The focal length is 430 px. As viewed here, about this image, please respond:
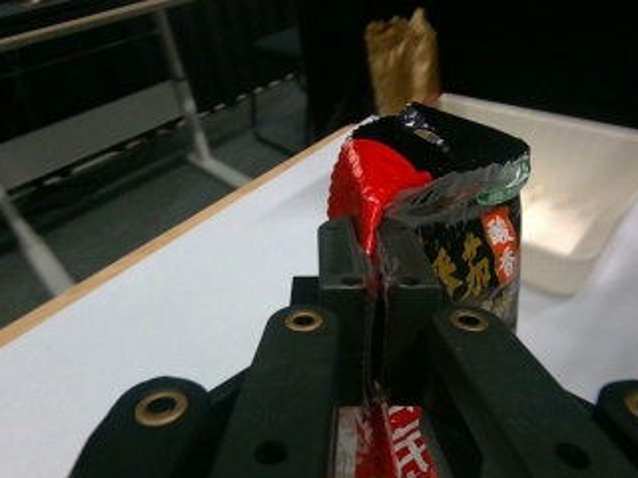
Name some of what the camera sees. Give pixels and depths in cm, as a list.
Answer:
- crinkled packet (457, 180): 11.8 cm

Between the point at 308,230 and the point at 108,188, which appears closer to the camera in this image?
the point at 308,230

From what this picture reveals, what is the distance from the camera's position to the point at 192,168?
2.006m

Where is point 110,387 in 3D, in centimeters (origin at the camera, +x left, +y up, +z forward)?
(16.6, -11.8, 34.3)

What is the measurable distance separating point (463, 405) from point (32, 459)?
1.158 ft

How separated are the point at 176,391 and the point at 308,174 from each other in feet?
1.695

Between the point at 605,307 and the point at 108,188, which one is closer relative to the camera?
the point at 605,307

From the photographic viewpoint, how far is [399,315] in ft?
0.254

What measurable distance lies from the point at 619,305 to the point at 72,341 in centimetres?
46.6

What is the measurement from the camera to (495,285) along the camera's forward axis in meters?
0.145

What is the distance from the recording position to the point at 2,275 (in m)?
1.522

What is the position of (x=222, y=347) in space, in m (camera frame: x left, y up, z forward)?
(0.080, -0.091, 0.361)

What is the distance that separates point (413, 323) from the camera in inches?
3.07

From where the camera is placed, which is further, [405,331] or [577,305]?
[577,305]

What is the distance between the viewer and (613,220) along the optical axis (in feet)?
1.097

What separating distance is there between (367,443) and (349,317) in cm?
3.3

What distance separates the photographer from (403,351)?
80mm

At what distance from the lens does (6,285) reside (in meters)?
1.481
